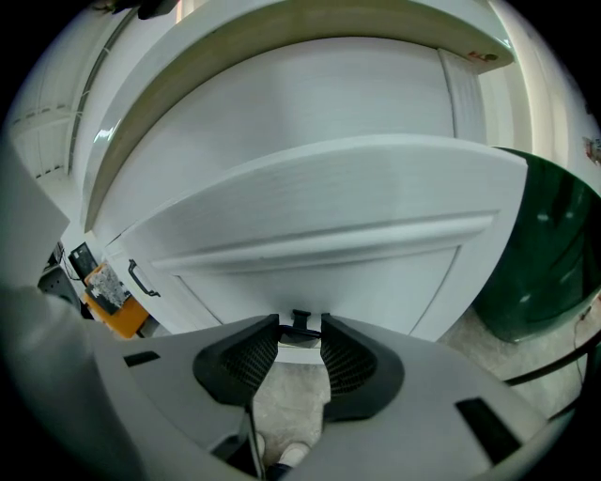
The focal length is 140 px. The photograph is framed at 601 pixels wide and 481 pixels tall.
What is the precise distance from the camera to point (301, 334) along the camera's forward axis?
0.320 feet

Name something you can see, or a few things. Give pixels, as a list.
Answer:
- dark green bin (545,255)
